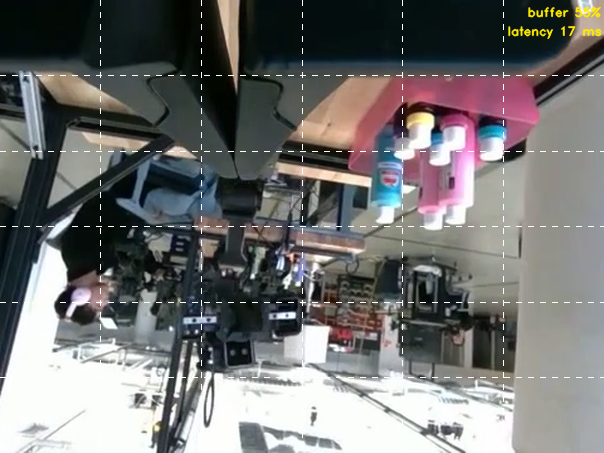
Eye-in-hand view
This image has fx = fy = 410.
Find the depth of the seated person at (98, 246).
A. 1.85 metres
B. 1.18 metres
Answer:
A. 1.85 metres
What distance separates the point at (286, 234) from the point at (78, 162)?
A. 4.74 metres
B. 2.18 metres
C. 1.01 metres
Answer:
B. 2.18 metres
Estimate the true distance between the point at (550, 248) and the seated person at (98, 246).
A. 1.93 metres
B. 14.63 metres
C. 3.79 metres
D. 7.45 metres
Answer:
A. 1.93 metres
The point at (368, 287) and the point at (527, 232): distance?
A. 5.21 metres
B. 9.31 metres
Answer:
A. 5.21 metres
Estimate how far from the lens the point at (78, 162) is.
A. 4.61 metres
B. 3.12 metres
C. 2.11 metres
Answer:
B. 3.12 metres
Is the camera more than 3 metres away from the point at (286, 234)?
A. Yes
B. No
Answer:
B. No
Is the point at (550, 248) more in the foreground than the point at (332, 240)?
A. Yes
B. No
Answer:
A. Yes
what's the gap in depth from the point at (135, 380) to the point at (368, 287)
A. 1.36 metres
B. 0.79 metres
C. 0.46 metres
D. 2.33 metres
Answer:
B. 0.79 metres
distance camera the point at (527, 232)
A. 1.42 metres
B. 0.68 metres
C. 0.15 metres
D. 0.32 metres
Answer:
D. 0.32 metres
